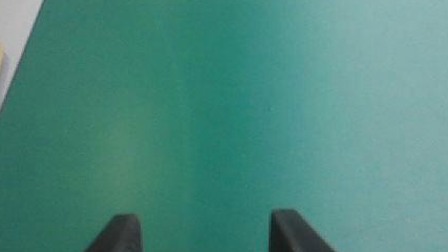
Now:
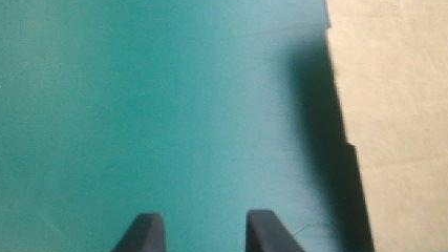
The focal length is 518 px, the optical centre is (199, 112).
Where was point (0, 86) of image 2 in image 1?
out of view
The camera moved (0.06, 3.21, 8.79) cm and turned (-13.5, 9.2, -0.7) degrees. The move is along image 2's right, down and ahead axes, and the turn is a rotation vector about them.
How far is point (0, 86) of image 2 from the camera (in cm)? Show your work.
Match in image 1: out of view, so can't triangulate
Depth ≈ 31.7 cm
